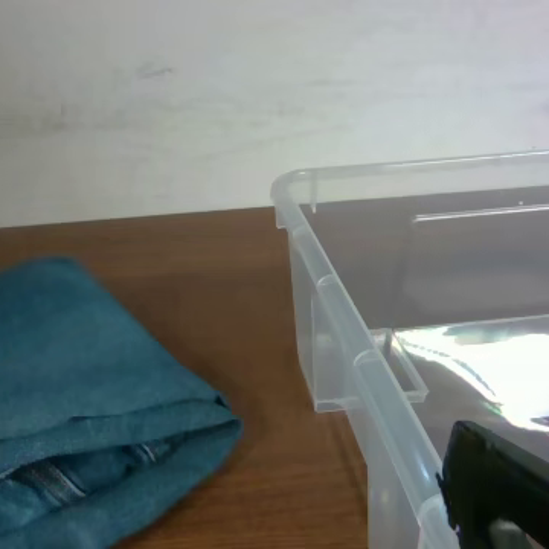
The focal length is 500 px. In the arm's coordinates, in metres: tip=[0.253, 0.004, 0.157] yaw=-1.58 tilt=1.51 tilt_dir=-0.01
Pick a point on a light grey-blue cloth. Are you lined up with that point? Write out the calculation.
Light grey-blue cloth: pixel (19, 359)
Going straight down, the gripper lands: below the image
Gap right in the image ≈ -0.127 m
Gap up in the image ≈ 0.177 m
Image right, in the arm's axes = (cos(yaw), sin(yaw)) = (cos(-1.58), sin(-1.58)) = (-0.009, -1.000)
Image up, in the arm's axes = (-sin(yaw), cos(yaw)) = (1.000, -0.009)
Move = gap right · image right + gap up · image up = -0.127 · (-0.009, -1.000) + 0.177 · (1.000, -0.009) = (0.178, 0.125) m
Target = tip + move = (0.253, 0.004) + (0.178, 0.125) = (0.431, 0.129) m
Distance to move = √(0.178² + 0.125²) = 0.218 m
Lined up (within 0.02 m)? 0.218 ≥ 0.02, so no
